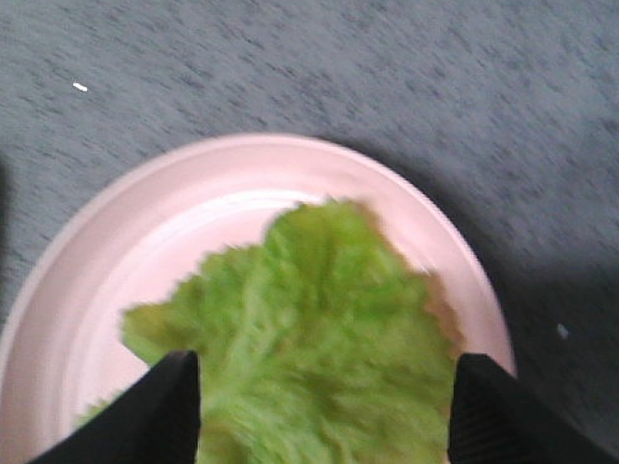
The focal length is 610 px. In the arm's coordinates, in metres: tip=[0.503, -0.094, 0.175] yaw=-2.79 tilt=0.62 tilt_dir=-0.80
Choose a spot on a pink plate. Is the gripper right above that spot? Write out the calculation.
Pink plate: at (209, 195)
Where the gripper would land: (401, 385)
Offset right in the picture ≈ -0.082 m
Offset up in the picture ≈ 0.075 m
Picture right, in the arm's axes = (cos(yaw), sin(yaw)) = (cos(-2.79), sin(-2.79)) = (-0.939, -0.344)
Picture up, in the arm's axes = (-sin(yaw), cos(yaw)) = (0.344, -0.939)
Move = offset right × picture right + offset up × picture up = -0.082 × (-0.939, -0.344) + 0.075 × (0.344, -0.939) = (0.103, -0.042) m
Goal = tip + move = (0.503, -0.094) + (0.103, -0.042) = (0.606, -0.136) m
Length of the move = √(0.103² + (-0.042)²) = 0.111 m
Lined up (within 0.02 m)? 0.111 ≥ 0.02, so no
